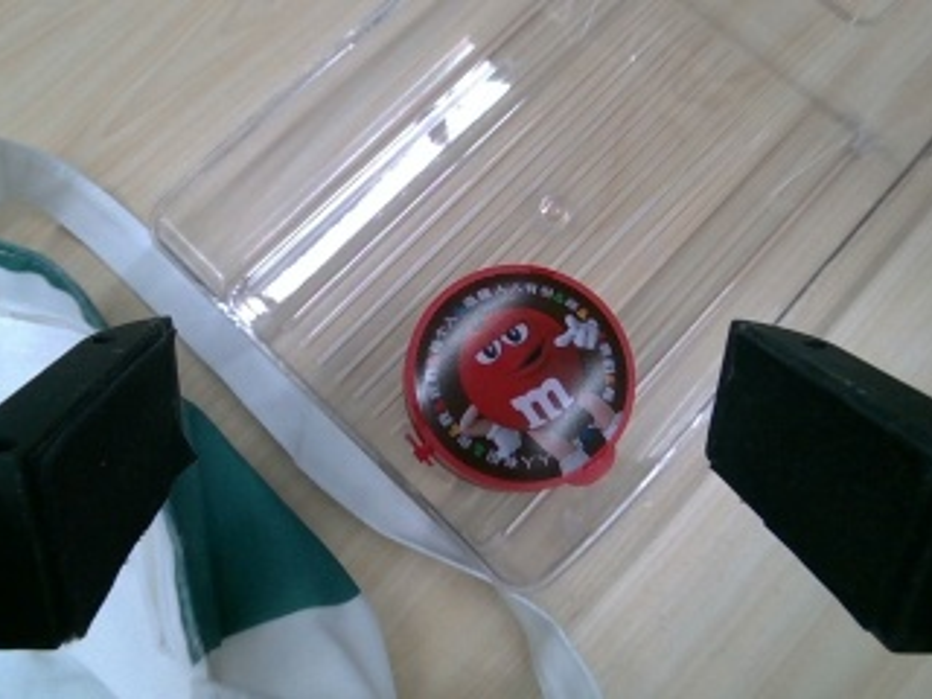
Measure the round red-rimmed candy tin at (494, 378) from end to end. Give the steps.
Physical span ~ 6.3 cm
Edges: (406, 378), (633, 378)
Apparent span = 633 - 406 = 227 px
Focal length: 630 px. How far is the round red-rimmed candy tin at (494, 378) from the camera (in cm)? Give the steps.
Depth = focal length * physical span / apparent span = 630 * 6.3 / 227 = 17.5 cm
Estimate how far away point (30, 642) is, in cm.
6.9
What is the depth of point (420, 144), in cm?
28.1
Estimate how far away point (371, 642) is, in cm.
21.6
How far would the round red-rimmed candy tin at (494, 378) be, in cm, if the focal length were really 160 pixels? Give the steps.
Depth = focal length * physical span / apparent span = 160 * 6.3 / 227 = 4.4 cm
